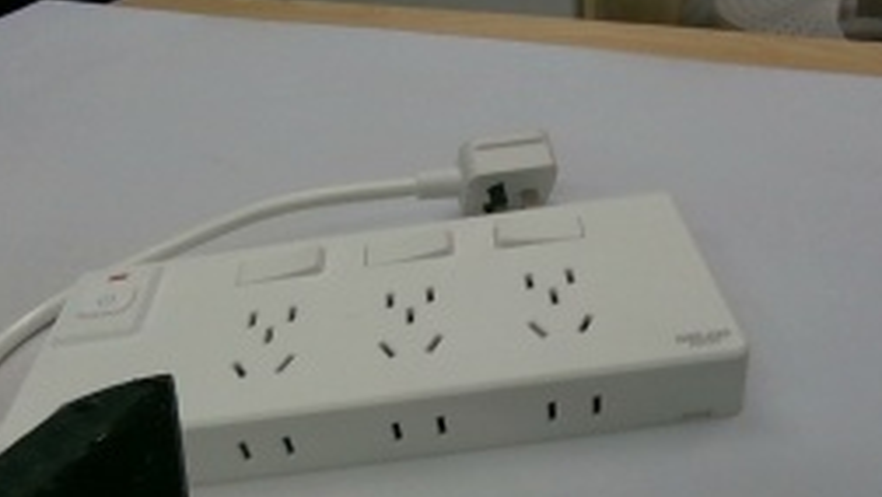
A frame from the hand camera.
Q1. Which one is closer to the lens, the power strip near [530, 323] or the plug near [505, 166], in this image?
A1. the power strip

